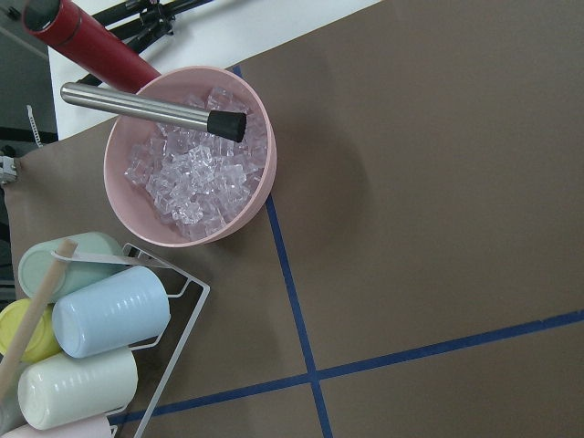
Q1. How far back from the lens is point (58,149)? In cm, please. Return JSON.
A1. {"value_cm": 61.8}

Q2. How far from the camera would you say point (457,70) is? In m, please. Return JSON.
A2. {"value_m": 0.467}

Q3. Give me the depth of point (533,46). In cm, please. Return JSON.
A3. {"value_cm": 44.8}

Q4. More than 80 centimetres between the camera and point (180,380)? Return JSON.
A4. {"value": false}

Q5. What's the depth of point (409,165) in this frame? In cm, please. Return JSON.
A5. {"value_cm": 46.6}

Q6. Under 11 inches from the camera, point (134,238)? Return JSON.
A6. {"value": false}

